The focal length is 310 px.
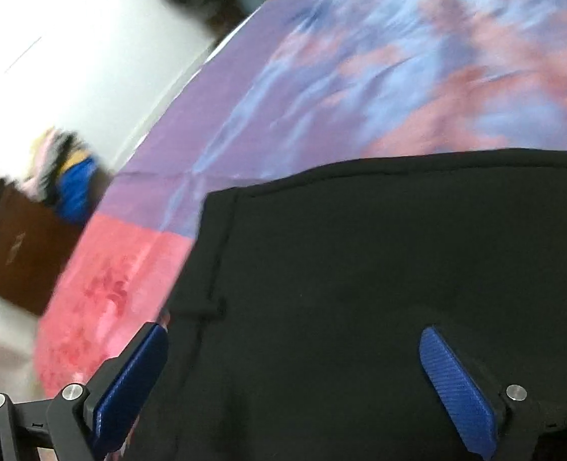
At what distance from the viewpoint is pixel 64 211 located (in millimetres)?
957

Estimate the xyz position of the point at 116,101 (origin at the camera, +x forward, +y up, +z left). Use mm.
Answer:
(1434, 719, 927)

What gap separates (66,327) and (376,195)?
334mm

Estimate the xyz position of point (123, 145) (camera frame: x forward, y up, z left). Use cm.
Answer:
(151.9, 47.9, 89.5)

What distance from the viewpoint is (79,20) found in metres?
1.11

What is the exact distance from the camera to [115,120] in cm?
145.1

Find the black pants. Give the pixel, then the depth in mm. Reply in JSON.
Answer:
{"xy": [397, 267], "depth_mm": 145}

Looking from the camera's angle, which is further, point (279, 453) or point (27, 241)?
point (27, 241)

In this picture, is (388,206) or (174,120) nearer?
(388,206)

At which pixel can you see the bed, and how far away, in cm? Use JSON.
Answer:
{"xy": [346, 81], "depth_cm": 26.2}

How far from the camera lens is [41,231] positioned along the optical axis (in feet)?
2.64

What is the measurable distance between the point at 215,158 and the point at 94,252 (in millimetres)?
182

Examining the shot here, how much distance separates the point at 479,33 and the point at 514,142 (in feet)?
0.56

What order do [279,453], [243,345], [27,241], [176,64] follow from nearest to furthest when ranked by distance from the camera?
[279,453]
[243,345]
[27,241]
[176,64]

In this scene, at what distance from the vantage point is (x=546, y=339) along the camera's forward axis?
90 millimetres

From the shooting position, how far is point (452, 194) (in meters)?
0.15

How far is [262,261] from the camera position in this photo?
0.606 ft

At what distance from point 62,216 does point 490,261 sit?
1173 mm

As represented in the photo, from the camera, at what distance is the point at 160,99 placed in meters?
1.67
